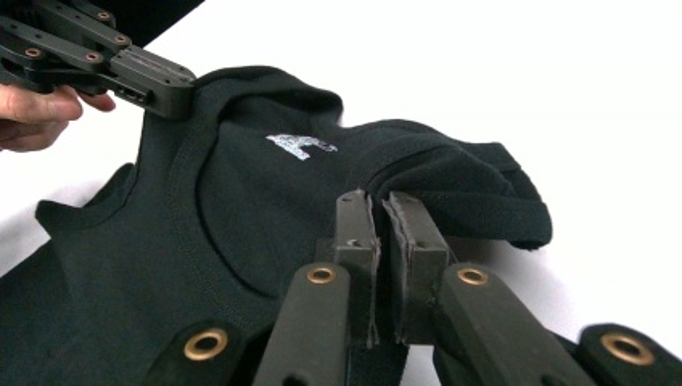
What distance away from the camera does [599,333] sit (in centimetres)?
5.6

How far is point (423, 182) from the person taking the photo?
0.10 metres

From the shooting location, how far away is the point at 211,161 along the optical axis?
203 millimetres

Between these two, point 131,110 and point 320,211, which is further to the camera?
point 131,110

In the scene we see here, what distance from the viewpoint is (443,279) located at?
0.222ft

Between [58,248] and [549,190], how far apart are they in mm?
311

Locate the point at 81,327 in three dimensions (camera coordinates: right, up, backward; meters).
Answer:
(-0.155, -0.080, -0.208)

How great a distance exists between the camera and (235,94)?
19.9cm

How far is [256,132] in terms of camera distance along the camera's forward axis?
0.634 feet

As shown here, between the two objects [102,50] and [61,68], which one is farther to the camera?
[102,50]

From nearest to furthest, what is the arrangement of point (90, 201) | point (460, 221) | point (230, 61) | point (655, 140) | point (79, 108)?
1. point (460, 221)
2. point (655, 140)
3. point (79, 108)
4. point (90, 201)
5. point (230, 61)

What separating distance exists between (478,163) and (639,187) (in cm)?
10.9

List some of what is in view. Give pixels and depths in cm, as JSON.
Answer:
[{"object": "white sheet", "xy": [521, 73], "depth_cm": 21.8}]

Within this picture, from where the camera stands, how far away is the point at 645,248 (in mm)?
145

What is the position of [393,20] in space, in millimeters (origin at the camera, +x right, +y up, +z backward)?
(44, 146, -293)

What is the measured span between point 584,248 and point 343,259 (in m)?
0.13

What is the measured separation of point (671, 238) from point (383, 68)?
0.20 metres

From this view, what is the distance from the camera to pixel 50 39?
0.567 feet
